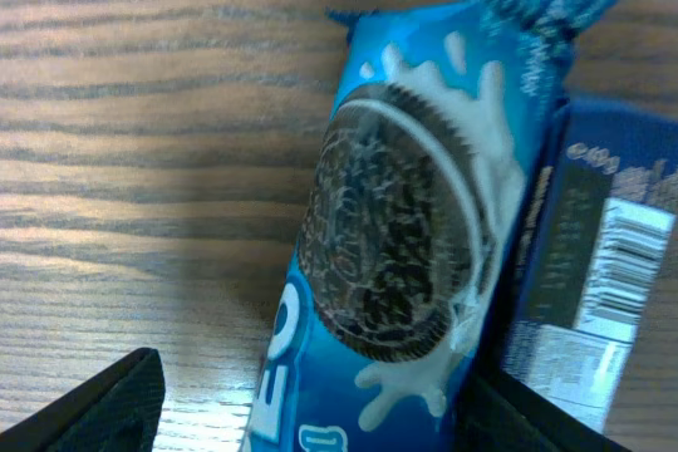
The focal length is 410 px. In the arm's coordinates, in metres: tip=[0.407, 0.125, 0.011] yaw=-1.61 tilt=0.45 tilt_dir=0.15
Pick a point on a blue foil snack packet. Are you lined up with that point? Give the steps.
Blue foil snack packet: pixel (456, 69)
Going straight down, the gripper lands at: (297, 371)
Gap right in the image ~ 0.032 m
Gap up in the image ~ 0.063 m
Image right, in the arm's axes = (cos(yaw), sin(yaw)) = (cos(-1.61), sin(-1.61)) = (-0.039, -0.999)
Image up, in the arm's axes = (-sin(yaw), cos(yaw)) = (0.999, -0.039)
Move = gap right * image right + gap up * image up = 0.032 * (-0.039, -0.999) + 0.063 * (0.999, -0.039) = (0.062, -0.034) m
Goal = tip + move = (0.407, 0.125) + (0.062, -0.034) = (0.469, 0.091) m
Distance to move = sqrt(0.062**2 + (-0.034)**2) = 0.071 m
Lined up (within 0.02 m)? 0.071 >= 0.02, so no
